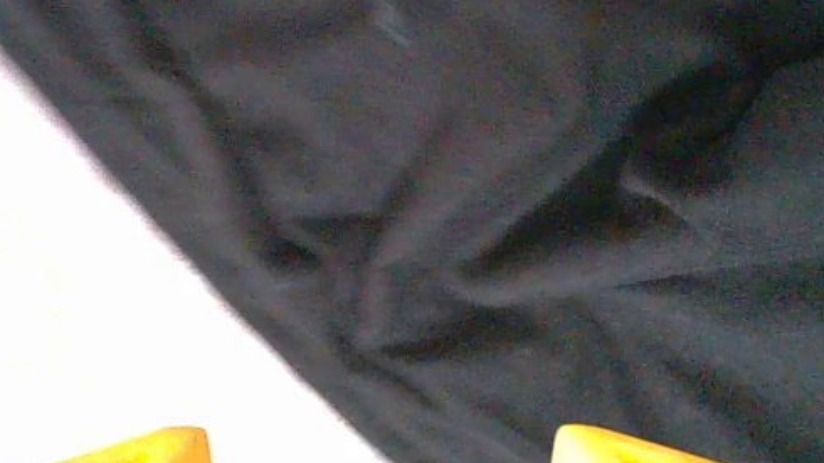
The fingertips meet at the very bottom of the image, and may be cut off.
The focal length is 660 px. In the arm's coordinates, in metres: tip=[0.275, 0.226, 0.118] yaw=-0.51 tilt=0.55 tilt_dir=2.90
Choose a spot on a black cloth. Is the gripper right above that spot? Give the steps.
Black cloth: pixel (508, 108)
Where the gripper would land: (583, 154)
Error right in the image ≈ -0.021 m
Error up in the image ≈ 0.008 m
Image right, in the arm's axes = (cos(yaw), sin(yaw)) = (cos(-0.51), sin(-0.51)) = (0.873, -0.488)
Image up, in the arm's axes = (-sin(yaw), cos(yaw)) = (0.488, 0.873)
Move = error right × image right + error up × image up = -0.021 × (0.873, -0.488) + 0.008 × (0.488, 0.873) = (-0.014, 0.017) m
Target = tip + move = (0.275, 0.226) + (-0.014, 0.017) = (0.261, 0.243) m
Length of the move = √((-0.014)² + 0.017²) = 0.022 m
Lined up (within 0.02 m)? 0.022 ≥ 0.02, so no
